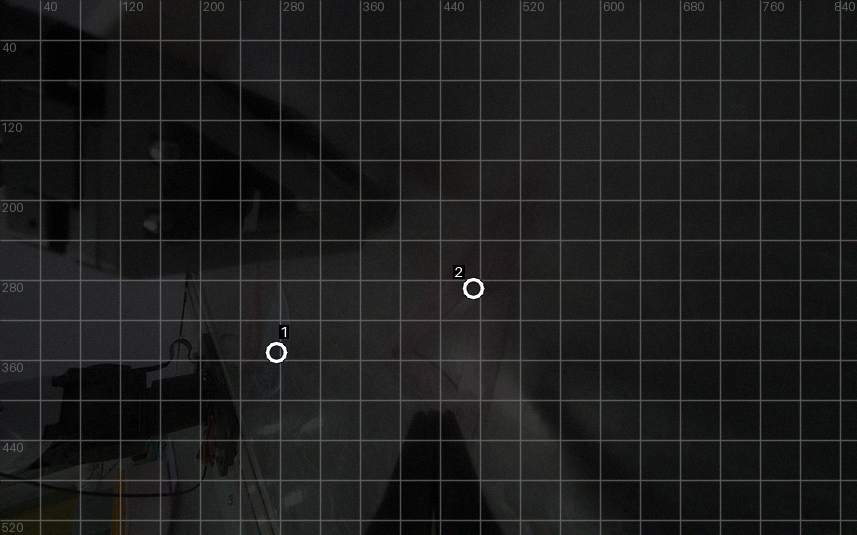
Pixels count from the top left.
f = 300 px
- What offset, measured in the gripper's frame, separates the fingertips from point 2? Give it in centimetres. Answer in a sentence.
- To touch point 2, the robot must shift its gripper 1.7 centimeters right, 2.0 centimeters up and 4.8 centimeters forward.
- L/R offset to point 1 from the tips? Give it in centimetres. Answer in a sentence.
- Measured left/right from the fingertips, point 1 sits 14.1 centimeters left.
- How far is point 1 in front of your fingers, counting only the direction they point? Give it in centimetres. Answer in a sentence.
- To be level with point 1, the gripper must still advance 14.4 centimeters.
